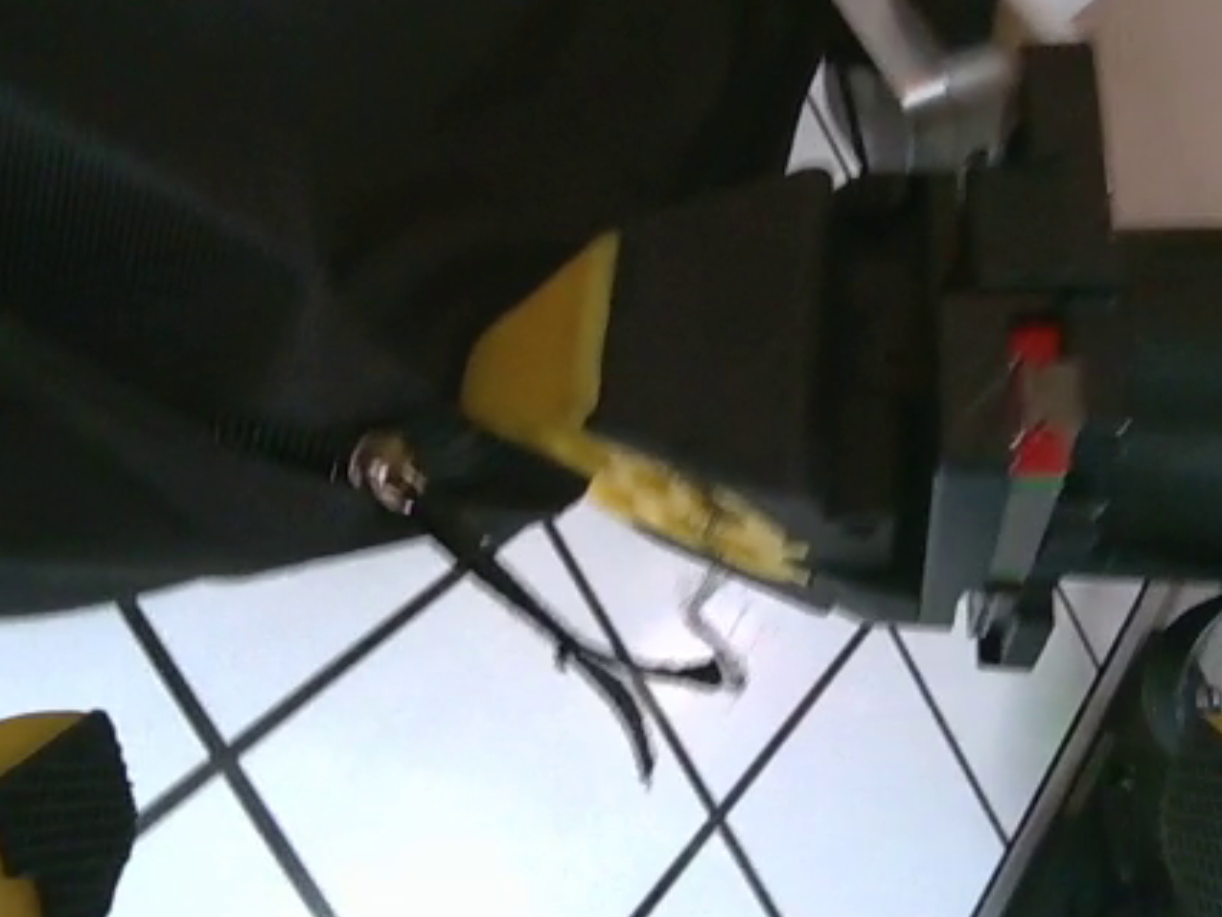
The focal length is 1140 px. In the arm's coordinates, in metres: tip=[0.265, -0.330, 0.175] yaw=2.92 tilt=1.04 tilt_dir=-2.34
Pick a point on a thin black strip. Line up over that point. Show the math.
Thin black strip: pixel (910, 665)
Going straight down, the gripper lands at: (54, 780)
Error right in the image ~ 0.264 m
Error up in the image ~ 0.038 m
Image right, in the arm's axes = (cos(yaw), sin(yaw)) = (cos(2.92), sin(2.92)) = (-0.976, 0.220)
Image up, in the arm's axes = (-sin(yaw), cos(yaw)) = (-0.220, -0.976)
Move = error right * image right + error up * image up = 0.264 * (-0.976, 0.220) + 0.038 * (-0.220, -0.976) = (-0.266, 0.021) m
Target = tip + move = (0.265, -0.330) + (-0.266, 0.021) = (-0.001, -0.309) m
Length of the move = sqrt((-0.266)**2 + 0.021**2) = 0.267 m
Lined up before moving (within 0.02 m)? 0.267 >= 0.02, so no
